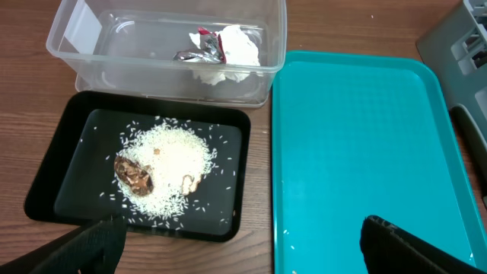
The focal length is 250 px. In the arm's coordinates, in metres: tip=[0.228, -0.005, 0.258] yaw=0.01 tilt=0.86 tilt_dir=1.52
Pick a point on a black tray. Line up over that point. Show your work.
Black tray: pixel (72, 179)
Going straight down, the gripper lands at: (229, 236)
Error right in the picture ≈ -0.227 m
Error up in the picture ≈ 0.072 m
Picture right, in the arm's axes = (cos(yaw), sin(yaw)) = (cos(0.01), sin(0.01)) = (1.000, 0.010)
Picture up, in the arm's axes = (-sin(yaw), cos(yaw)) = (-0.010, 1.000)
Move = error right × picture right + error up × picture up = -0.227 × (1.000, 0.010) + 0.072 × (-0.010, 1.000) = (-0.228, 0.070) m
New position = tip + move = (0.228, -0.005) + (-0.228, 0.070) = (0.000, 0.065) m
Distance to move = √((-0.228)² + 0.070²) = 0.239 m
Lined up before moving (within 0.02 m)? 0.239 ≥ 0.02, so no
